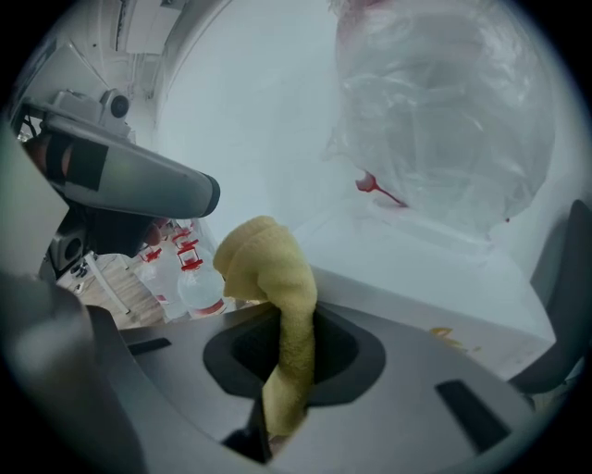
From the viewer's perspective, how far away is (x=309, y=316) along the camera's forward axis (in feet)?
0.27

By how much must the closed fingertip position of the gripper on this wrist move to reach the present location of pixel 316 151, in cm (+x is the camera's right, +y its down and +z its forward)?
(5.5, -26.1, 20.8)

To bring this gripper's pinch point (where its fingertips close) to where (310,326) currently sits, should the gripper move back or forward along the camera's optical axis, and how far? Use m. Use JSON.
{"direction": "back", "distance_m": 0.024}

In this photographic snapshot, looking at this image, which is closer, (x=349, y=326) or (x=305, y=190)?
(x=349, y=326)

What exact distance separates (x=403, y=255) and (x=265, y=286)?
98mm

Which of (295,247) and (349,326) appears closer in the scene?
(349,326)

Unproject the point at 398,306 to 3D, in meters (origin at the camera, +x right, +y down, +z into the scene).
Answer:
(0.054, 0.038, 0.060)

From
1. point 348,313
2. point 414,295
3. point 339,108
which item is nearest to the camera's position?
point 414,295

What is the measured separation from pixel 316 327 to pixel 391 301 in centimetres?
5.1

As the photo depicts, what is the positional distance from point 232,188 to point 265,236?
0.61 m

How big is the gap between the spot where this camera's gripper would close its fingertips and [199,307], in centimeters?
78.6

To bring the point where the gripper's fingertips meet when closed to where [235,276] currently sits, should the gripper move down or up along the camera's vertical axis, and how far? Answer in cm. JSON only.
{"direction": "up", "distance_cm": 2.3}

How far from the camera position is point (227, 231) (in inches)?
31.45

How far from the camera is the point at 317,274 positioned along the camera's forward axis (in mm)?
87

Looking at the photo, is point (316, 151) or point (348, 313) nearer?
point (348, 313)

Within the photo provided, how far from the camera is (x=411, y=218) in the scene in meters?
0.11

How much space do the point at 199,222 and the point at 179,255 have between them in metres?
0.59

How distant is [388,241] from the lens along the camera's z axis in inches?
3.94

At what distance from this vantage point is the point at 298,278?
0.09m

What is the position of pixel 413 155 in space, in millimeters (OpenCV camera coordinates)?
(79, -55, 71)

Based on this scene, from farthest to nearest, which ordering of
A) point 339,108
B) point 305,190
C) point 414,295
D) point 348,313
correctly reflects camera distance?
point 305,190, point 339,108, point 348,313, point 414,295

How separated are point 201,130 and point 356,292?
1.04m

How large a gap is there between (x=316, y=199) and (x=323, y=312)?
12.59 inches

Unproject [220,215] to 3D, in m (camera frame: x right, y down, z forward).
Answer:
(-0.462, -0.121, 0.779)

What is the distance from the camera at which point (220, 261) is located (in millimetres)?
100

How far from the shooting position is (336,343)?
0.07 metres

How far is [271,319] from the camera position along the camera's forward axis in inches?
2.94
